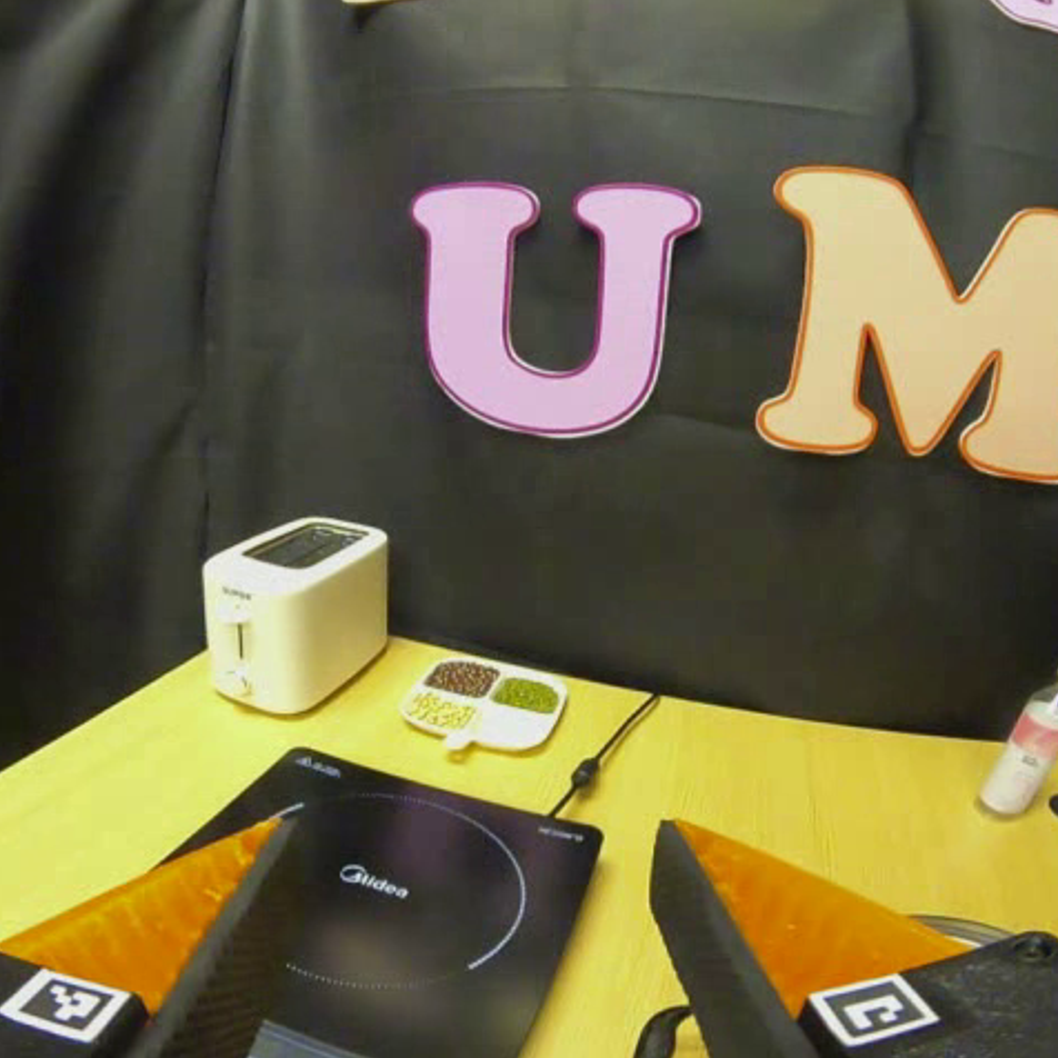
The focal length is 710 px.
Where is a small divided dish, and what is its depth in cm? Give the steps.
Position in the image: (476, 703)
Endpoints: (409, 690), (554, 726)
Size in the image = √((554 - 409)² + (726 - 690)²) = 149 px
Physical size ≈ 15.0 cm
Distance = focal length × physical size / size in the image = 710 × 15.0 / 149 = 71.5 cm
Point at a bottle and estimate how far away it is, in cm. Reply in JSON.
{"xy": [1050, 714], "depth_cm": 45.5}
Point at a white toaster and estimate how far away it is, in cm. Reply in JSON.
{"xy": [290, 581], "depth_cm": 62.7}
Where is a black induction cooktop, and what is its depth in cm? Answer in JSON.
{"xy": [447, 874], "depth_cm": 41.0}
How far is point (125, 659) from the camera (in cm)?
83.1
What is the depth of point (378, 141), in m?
0.68
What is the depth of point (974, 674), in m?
0.61
